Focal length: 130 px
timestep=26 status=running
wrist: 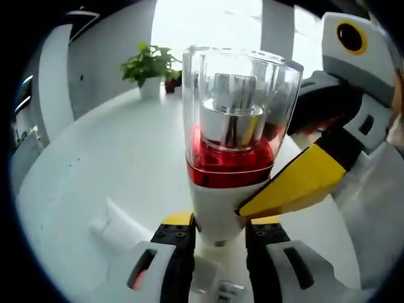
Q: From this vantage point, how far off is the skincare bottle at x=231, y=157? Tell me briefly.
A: About 5.8cm.
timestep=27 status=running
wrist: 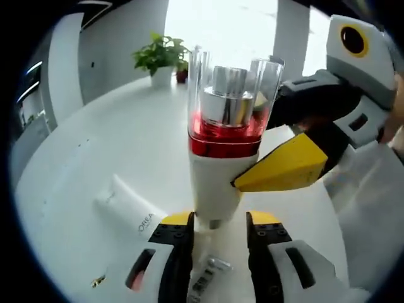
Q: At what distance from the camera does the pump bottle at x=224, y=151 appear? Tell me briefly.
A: That's 6.3cm.
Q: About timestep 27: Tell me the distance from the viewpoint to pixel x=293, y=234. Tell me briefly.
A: It's roughly 13.7cm from the lens.
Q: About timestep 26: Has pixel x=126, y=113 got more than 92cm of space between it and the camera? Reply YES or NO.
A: NO
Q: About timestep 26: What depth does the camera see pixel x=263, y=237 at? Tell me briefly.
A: That's 6.8cm.
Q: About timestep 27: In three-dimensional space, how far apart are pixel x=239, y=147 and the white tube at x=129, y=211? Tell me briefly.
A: ~14.6cm
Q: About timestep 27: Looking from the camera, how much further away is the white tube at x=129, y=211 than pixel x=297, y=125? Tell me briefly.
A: About 2.5cm further away.
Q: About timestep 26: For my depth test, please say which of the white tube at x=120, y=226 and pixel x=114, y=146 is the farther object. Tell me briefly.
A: Pixel x=114, y=146 is more distant.
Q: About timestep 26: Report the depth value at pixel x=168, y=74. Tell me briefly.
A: Its depth is about 65.7cm.
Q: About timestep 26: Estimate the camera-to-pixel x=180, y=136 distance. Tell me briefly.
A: Somewhere near 31.9cm.
